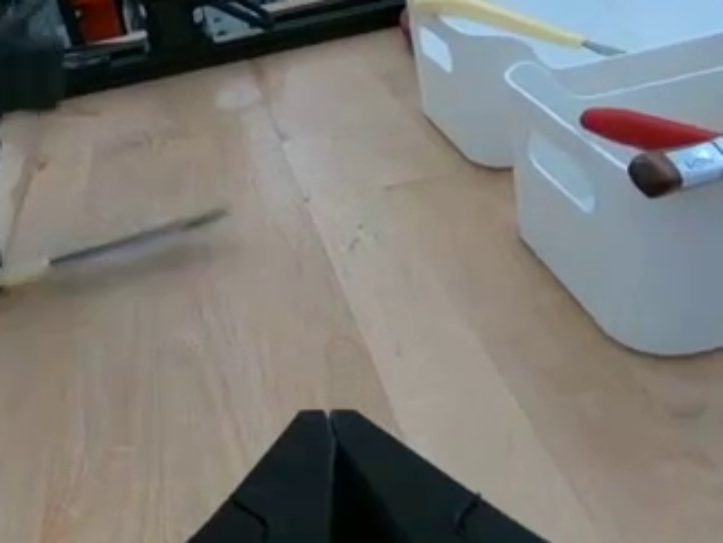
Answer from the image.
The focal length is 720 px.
Prompt: Who is nearer to the camera, the spot at (76, 279) or the spot at (532, 435)?
Response: the spot at (532, 435)

Prompt: Give the 3D distance separating the spot at (38, 205) and the spot at (532, 435).
Response: 14.5in

Prompt: What is the Euclidean distance between the spot at (675, 305) and the spot at (581, 390)?
Response: 1.8in

Prompt: What is the depth value of the spot at (581, 390)?
Response: 11.4in

Prompt: Along the viewing direction, how far away is the spot at (319, 272)?
Response: 14.8in

Prompt: Camera distance of the spot at (143, 172)?
Response: 19.8in

